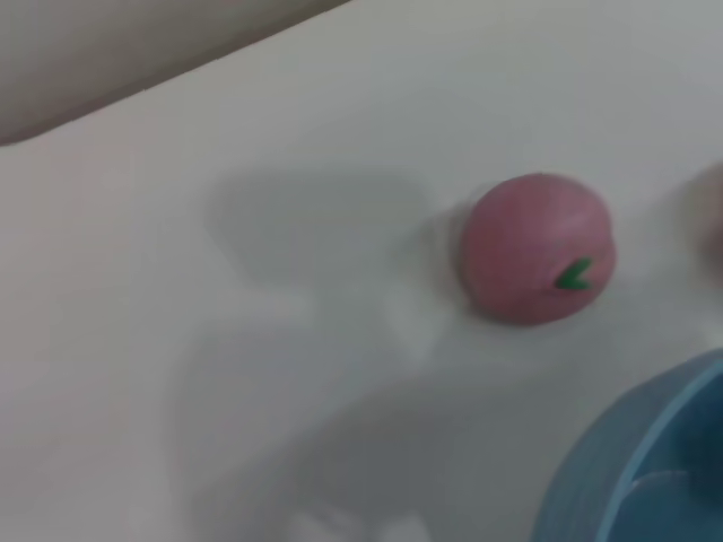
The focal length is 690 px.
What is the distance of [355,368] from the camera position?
0.991 ft

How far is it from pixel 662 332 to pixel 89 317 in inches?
10.04

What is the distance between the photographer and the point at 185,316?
0.308m

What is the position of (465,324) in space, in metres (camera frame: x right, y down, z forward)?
(0.050, 0.023, 0.310)

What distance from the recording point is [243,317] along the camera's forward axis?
308 mm

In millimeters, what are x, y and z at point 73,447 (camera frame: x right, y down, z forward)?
(-116, 72, 288)

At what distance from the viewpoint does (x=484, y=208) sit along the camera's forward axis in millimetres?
291

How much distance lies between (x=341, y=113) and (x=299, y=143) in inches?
1.05

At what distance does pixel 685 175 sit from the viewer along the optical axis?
1.103 feet

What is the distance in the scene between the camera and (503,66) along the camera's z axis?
0.354 m

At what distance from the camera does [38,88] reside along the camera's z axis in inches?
13.57

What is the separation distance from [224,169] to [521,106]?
15.1cm

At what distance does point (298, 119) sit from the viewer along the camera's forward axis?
1.120 feet

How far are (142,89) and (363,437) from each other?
8.91 inches

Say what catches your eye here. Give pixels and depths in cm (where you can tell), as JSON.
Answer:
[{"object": "pink ball", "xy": [537, 247], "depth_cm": 27.4}, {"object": "blue bowl", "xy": [644, 463]}]
